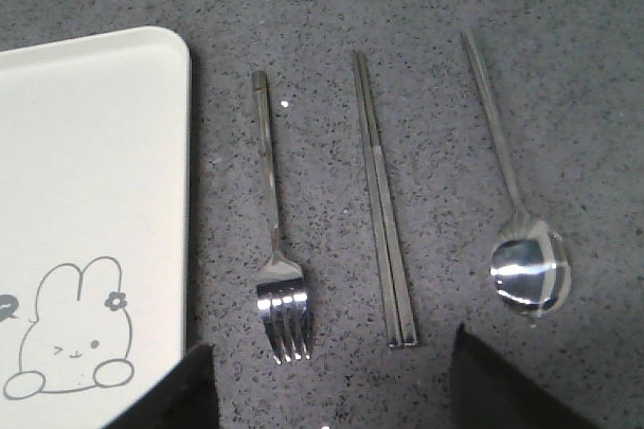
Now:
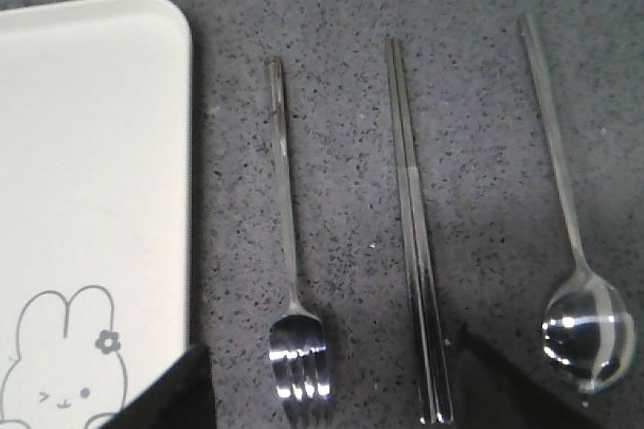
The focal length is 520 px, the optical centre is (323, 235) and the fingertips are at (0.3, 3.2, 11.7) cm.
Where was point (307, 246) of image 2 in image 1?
[289, 215]
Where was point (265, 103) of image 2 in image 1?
[252, 107]
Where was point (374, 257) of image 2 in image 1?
[346, 221]
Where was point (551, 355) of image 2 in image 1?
[501, 289]
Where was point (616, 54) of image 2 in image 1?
[543, 53]
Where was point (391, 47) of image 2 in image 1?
[356, 58]
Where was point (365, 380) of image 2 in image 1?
[341, 319]
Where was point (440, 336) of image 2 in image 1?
[404, 277]
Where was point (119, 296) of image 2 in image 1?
[126, 263]
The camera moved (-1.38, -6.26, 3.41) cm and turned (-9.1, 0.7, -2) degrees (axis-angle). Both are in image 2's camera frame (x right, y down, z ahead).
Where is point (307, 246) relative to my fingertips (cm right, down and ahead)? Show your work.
In image 1: (289, 215)
Lens distortion: small
Without the rotation = (289, 215) rotated by (9.1, -0.7, 2) degrees = (284, 130)
Parallax in y = 130 - 246 = -116 px
Pixels from centre = 130 - 235 = -105 px
Depth = (focal length * move down - pixels from centre * move ahead) / parallax = (520 * (-6.26) - (-105) * 3.41) / (-116) = (-3255.2 - (-358.05)) / (-116) = -2897.15 / (-116) = 25.0 cm
Right of the camera = (x - centre x) * depth / focal length = (307 - 323) * 25.0 / 520 = -0.8 cm
Down from the camera = (y - centre y) * depth / focal length = (246 - 235) * 25.0 / 520 = 0.5 cm
Offset = (right, down, depth) - fingertips = (-0.8, 0.5, 25.0) - (0.3, 3.2, 11.7) = (-1.1, -2.7, 13.3) cm
Between the fingers? no
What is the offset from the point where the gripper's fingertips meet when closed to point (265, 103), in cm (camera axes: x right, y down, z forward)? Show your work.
In image 1: (252, 107)
Lens distortion: small
Without the rotation = (252, 107) rotated by (9.1, -0.7, 2) degrees = (248, 12)
Parallax in y = 12 - 103 = -91 px
Pixels from centre = 12 - 235 = -223 px
Depth = (focal length * move down - pixels from centre * move ahead) / parallax = (520 * (-6.26) - (-223) * 3.41) / (-91) = (-3255.2 - (-760.43)) / (-91) = -2494.77 / (-91) = 27.4 cm
Right of the camera = (x - centre x) * depth / focal length = (265 - 323) * 27.4 / 520 = -3.1 cm
Down from the camera = (y - centre y) * depth / focal length = (103 - 235) * 27.4 / 520 = -7.0 cm
Offset = (right, down, depth) - fingertips = (-3.1, -7.0, 27.4) - (0.3, 3.2, 11.7) = (-3.4, -10.2, 15.7) cm
Between the fingers? no
